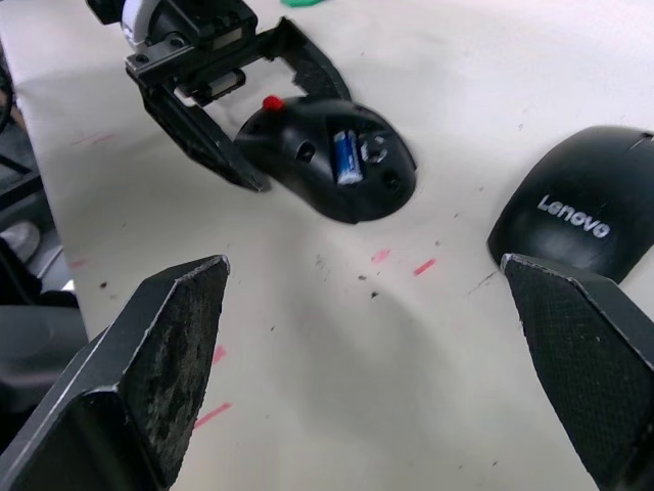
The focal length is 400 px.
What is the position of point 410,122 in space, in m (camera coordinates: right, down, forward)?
(0.052, -0.074, 0.246)

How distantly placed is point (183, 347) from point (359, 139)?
15.3cm

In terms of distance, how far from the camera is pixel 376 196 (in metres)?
0.20

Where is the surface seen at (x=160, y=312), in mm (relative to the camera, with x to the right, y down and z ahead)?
(-27, 12, 66)

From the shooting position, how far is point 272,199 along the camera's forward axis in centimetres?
22.2

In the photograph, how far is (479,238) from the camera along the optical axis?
0.19 meters

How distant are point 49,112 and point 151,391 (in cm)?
35.2

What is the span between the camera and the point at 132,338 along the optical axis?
0.06 m

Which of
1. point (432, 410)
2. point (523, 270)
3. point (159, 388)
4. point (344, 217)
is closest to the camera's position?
point (159, 388)

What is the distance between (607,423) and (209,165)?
0.20 metres

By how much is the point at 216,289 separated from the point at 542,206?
136 mm

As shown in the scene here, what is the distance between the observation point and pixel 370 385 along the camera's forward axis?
15.3 centimetres

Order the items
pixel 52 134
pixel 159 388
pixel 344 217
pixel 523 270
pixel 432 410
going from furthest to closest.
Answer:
pixel 52 134
pixel 344 217
pixel 432 410
pixel 523 270
pixel 159 388

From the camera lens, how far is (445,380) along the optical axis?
14.9cm

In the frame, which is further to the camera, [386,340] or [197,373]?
[386,340]

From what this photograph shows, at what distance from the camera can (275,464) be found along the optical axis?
0.14m

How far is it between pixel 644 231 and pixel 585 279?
10.2cm

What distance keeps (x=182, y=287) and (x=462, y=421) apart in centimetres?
11.0

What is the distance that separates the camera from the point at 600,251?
0.490ft

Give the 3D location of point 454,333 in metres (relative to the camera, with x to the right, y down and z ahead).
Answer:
(0.052, 0.037, 0.160)

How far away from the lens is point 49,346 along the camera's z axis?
375 mm

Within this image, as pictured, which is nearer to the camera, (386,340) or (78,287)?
(386,340)
